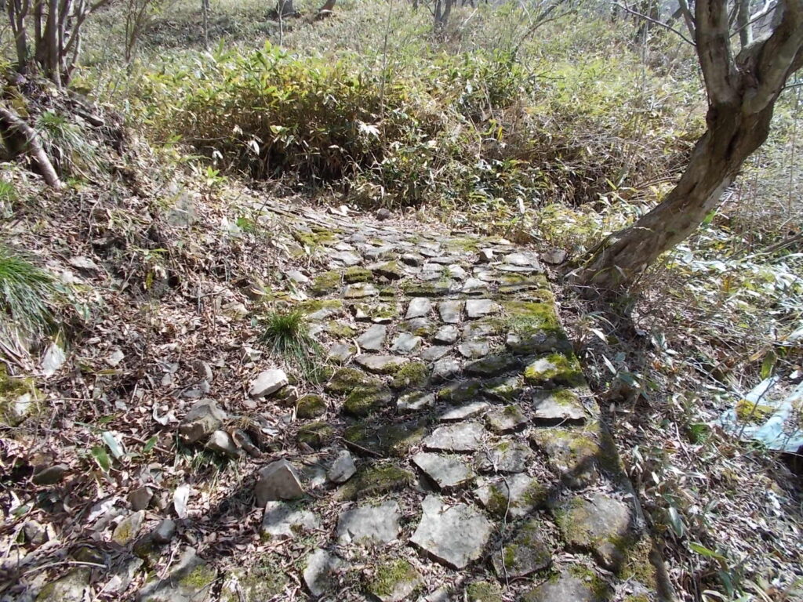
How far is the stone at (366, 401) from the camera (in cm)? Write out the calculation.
Opposite edges: (342, 411), (389, 389)
True span ≈ 23.9 cm
Apparent span = √((389 - 342)² + (411 - 389)²) = 52 px
Focal length ≈ 600 px
Distance from the camera = focal length × true span / apparent span = 600 × 23.9 / 52 = 275.8 cm
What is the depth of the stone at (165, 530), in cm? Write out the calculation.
Opposite edges: (171, 519), (157, 543)
True span ≈ 8.9 cm
Apparent span = √((171 - 157)² + (543 - 519)²) = 28 px
Distance from the camera = focal length × true span / apparent span = 600 × 8.9 / 28 = 190.7 cm
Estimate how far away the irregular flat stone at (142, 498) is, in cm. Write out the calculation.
Opposite edges: (128, 497), (152, 497)
True span ≈ 8.3 cm
Apparent span = 152 - 128 = 24 px
Distance from the camera = focal length × true span / apparent span = 600 × 8.3 / 24 = 207.5 cm
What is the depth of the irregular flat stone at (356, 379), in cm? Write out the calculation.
Opposite edges: (325, 390), (375, 377)
True span ≈ 25.0 cm
Apparent span = √((375 - 325)² + (390 - 377)²) = 52 px
Distance from the camera = focal length × true span / apparent span = 600 × 25.0 / 52 = 288.5 cm
